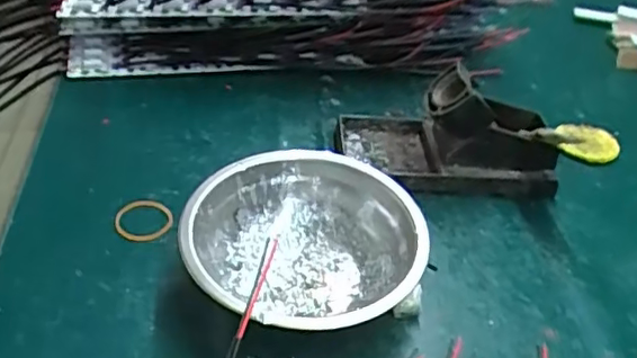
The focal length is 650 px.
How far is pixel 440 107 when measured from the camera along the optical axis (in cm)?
42.2

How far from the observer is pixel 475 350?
0.337 meters

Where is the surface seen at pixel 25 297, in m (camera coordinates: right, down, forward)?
(-0.152, 0.062, 0.337)

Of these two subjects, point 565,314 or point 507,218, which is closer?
point 565,314

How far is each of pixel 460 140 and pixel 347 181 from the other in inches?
3.68

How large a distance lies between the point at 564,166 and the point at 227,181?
25.0 cm

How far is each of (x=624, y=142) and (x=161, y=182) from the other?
1.139ft

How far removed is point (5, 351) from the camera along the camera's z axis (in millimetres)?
312

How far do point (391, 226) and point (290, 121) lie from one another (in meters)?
0.154

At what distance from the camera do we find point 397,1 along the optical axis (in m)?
0.528

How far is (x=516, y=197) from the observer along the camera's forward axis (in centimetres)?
43.9

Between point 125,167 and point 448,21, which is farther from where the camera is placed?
point 448,21

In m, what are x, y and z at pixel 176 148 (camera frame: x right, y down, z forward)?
(-0.097, -0.021, 0.440)

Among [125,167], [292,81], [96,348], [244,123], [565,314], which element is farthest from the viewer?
[292,81]

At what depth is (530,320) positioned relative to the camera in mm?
358

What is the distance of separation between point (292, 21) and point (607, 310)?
320mm

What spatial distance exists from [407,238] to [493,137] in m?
0.121

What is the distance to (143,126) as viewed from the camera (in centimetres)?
46.0

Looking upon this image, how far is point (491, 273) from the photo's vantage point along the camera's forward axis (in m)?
0.385

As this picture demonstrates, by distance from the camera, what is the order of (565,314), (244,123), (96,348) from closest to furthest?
(96,348) < (565,314) < (244,123)

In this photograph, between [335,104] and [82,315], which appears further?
[335,104]

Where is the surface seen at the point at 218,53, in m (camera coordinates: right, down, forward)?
(-0.081, -0.103, 0.530)

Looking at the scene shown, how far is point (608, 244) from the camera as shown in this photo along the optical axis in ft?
1.355
